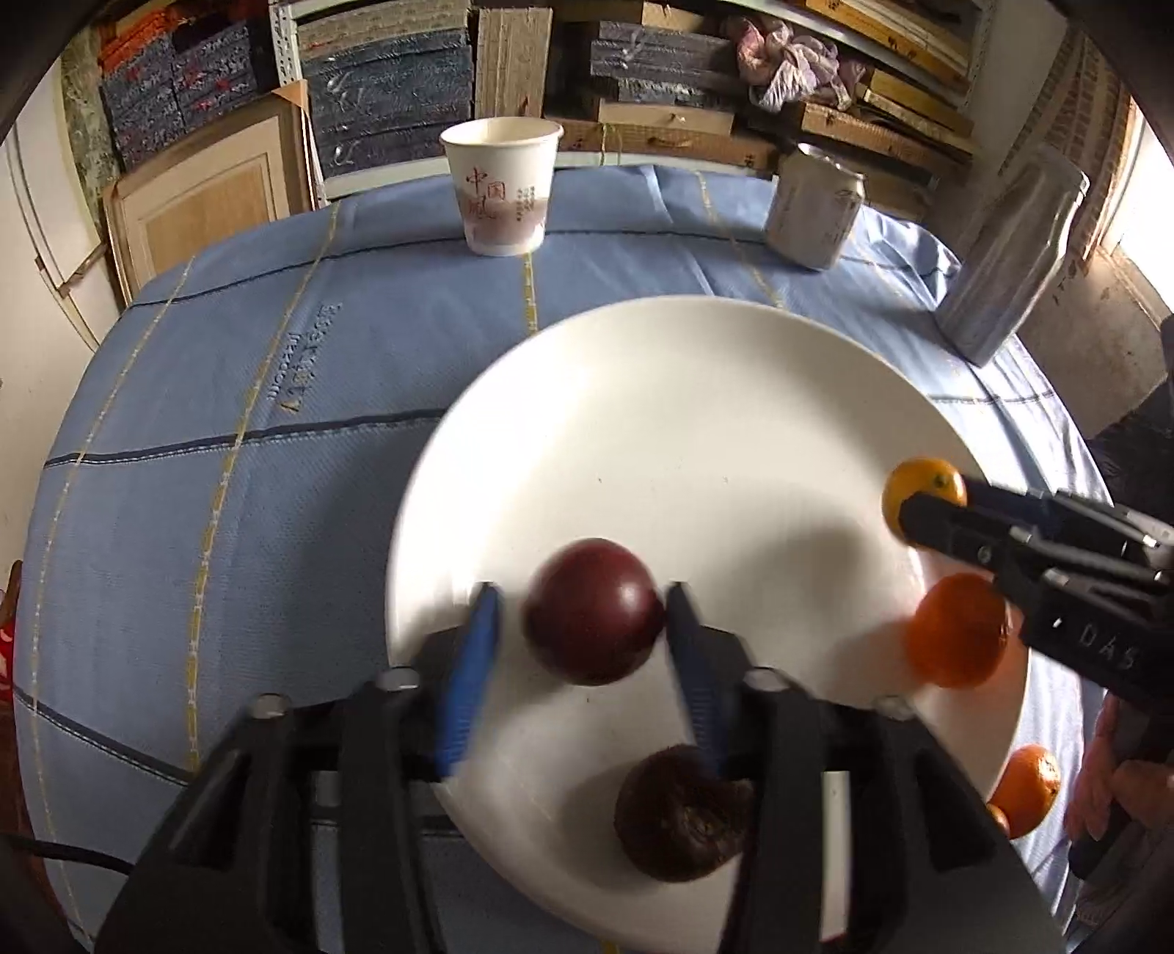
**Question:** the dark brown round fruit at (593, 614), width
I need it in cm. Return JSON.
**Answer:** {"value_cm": 3.5}

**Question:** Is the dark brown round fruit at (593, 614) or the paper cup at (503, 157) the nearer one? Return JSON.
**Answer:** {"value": "dark brown round fruit"}

